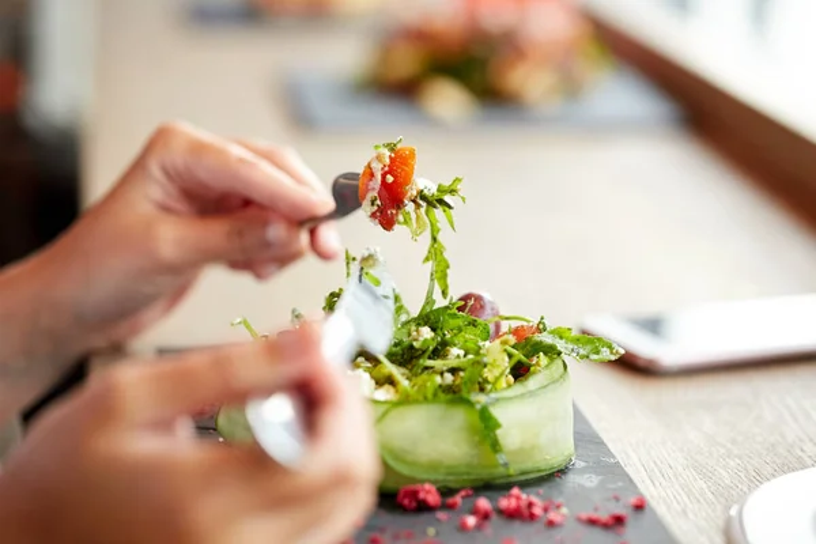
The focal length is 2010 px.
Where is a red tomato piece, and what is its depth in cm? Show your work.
Location: (389, 185)
Edge pixels: (377, 221), (404, 147)
Size in the image = sqrt((404 - 377)^2 + (221 - 147)^2) = 79 px
True size: about 2.7 cm
Depth = focal length * true size / size in the image = 2010 * 2.7 / 79 = 68.7 cm
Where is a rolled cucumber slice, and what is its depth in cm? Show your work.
Location: (461, 435)
Edge pixels: (225, 438), (570, 427)
Size in the image = sqrt((570 - 225)^2 + (438 - 427)^2) = 345 px
True size: about 11.3 cm
Depth = focal length * true size / size in the image = 2010 * 11.3 / 345 = 65.8 cm
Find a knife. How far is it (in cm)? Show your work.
Location: (337, 347)
Edge pixels: (267, 450), (386, 271)
Size in the image = sqrt((386 - 267)^2 + (450 - 271)^2) = 215 px
True size: about 6.6 cm
Depth = focal length * true size / size in the image = 2010 * 6.6 / 215 = 61.7 cm
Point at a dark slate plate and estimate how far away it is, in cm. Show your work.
Location: (401, 112)
Edge pixels: (293, 104), (682, 112)
Size in the image = sqrt((682 - 293)^2 + (112 - 104)^2) = 389 px
True size: about 26.1 cm
Depth = focal length * true size / size in the image = 2010 * 26.1 / 389 = 134.9 cm
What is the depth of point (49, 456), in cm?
56.0
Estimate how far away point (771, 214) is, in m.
1.093
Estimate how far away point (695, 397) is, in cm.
78.8
